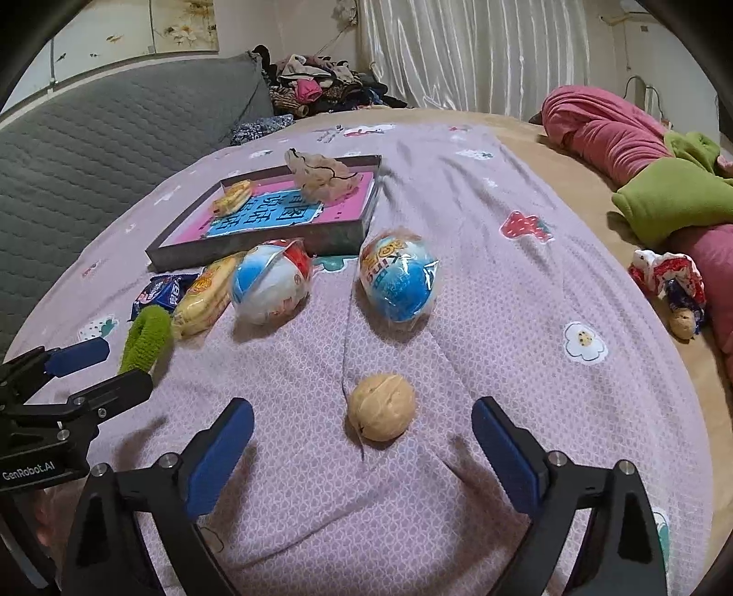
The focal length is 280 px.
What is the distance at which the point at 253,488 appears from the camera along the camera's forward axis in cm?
11.5

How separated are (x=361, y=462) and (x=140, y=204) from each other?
84.7 cm

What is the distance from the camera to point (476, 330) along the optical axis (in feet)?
0.548

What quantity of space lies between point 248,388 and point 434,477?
0.116 meters

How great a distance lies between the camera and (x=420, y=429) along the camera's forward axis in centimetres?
13.0

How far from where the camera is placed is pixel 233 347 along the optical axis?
0.180 meters

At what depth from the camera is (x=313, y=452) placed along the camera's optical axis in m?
0.129

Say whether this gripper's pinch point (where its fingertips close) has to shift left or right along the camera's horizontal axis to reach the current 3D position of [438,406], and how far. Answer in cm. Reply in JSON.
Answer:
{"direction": "right", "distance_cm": 3.7}

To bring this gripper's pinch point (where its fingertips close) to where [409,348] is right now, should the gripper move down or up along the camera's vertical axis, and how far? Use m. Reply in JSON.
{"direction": "up", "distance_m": 0.020}

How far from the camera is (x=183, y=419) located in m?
0.141

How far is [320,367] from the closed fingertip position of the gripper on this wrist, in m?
0.044

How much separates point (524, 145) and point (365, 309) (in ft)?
2.431

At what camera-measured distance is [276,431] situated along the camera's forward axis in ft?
0.450

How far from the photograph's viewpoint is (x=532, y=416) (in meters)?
0.121

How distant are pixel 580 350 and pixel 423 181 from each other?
31.2 centimetres

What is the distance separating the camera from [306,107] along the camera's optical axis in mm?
1367

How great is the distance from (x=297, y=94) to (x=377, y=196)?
164.7cm

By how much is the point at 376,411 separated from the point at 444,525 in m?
0.063

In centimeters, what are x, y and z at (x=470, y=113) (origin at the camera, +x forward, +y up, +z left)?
(105.2, 103.2, -53.2)

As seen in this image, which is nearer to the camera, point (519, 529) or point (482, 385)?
point (519, 529)

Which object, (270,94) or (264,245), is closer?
(264,245)

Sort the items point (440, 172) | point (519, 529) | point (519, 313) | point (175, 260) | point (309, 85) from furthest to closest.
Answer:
point (309, 85) > point (440, 172) > point (175, 260) > point (519, 313) > point (519, 529)

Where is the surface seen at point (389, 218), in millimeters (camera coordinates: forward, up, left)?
(290, 110, -27)

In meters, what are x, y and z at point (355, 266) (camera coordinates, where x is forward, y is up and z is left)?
(0.244, 0.047, 0.007)

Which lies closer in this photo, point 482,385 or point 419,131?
point 482,385

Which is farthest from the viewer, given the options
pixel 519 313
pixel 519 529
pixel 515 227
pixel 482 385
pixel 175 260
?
pixel 175 260

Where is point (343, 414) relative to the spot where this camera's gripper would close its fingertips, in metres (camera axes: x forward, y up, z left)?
(0.014, -0.013, 0.012)
